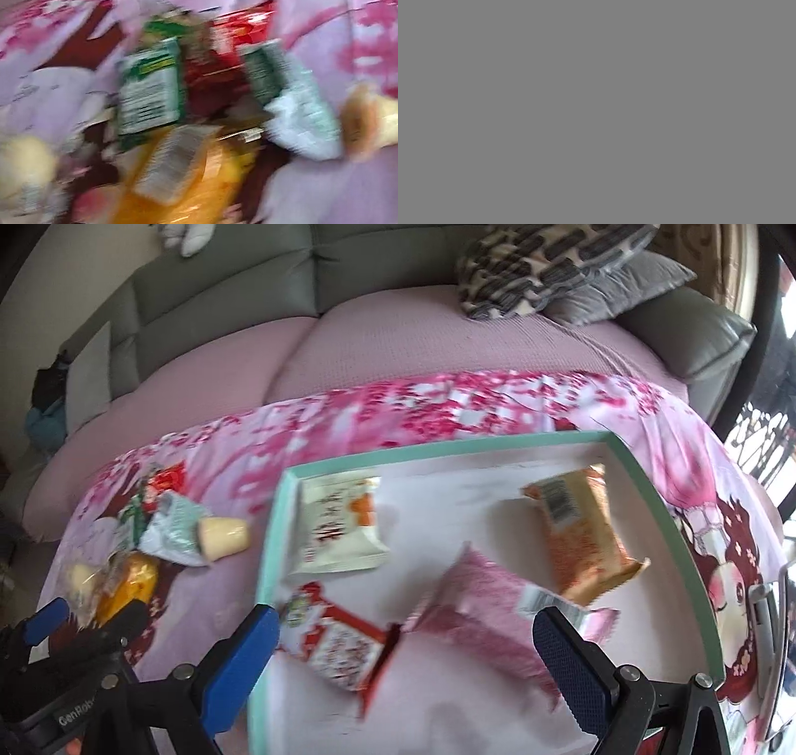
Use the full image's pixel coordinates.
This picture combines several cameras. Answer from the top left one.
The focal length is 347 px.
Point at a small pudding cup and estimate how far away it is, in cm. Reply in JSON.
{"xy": [378, 121], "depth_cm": 18.3}
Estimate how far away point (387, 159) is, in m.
0.20
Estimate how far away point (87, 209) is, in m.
0.21
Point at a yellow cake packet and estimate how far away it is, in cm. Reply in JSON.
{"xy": [180, 192], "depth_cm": 17.0}
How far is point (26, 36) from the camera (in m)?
0.34
